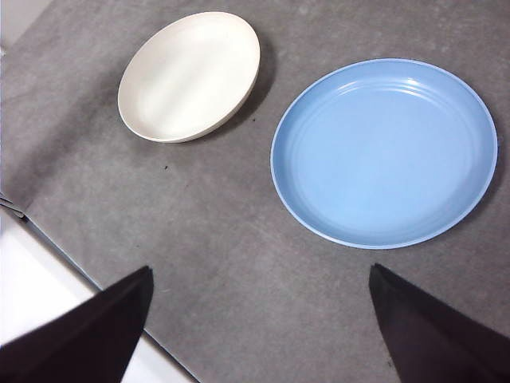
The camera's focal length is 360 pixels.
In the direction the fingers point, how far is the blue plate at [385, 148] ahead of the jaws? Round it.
In the gripper's forward direction, the gap from the tips to the blue plate at [385, 148] measures 24 centimeters.
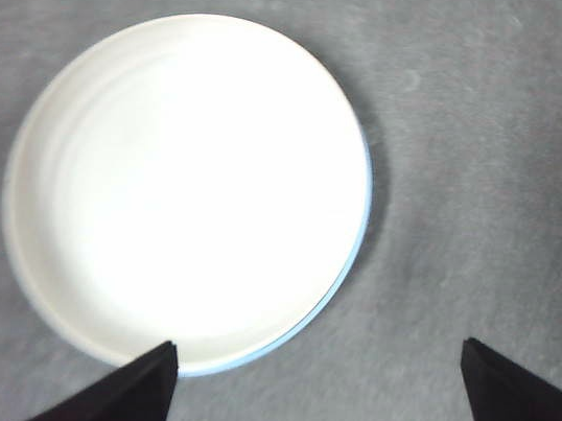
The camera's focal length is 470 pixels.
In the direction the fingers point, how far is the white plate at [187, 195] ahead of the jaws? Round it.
In the gripper's forward direction, the gap from the tips to the white plate at [187, 195] measures 18 centimeters.
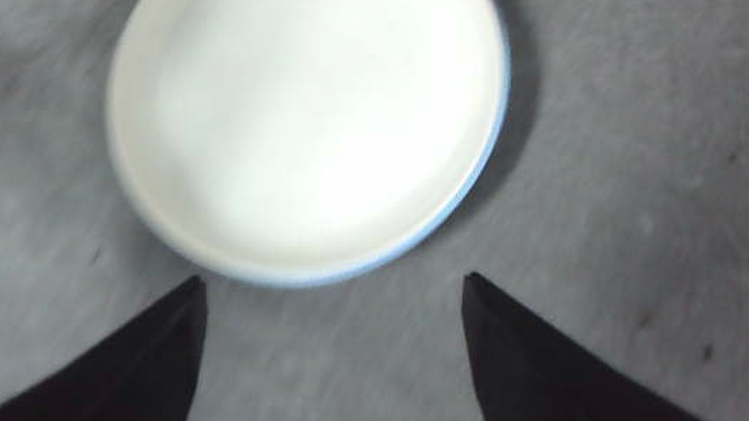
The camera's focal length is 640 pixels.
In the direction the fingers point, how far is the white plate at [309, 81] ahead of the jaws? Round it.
In the gripper's forward direction, the gap from the tips to the white plate at [309, 81] measures 23 centimeters.
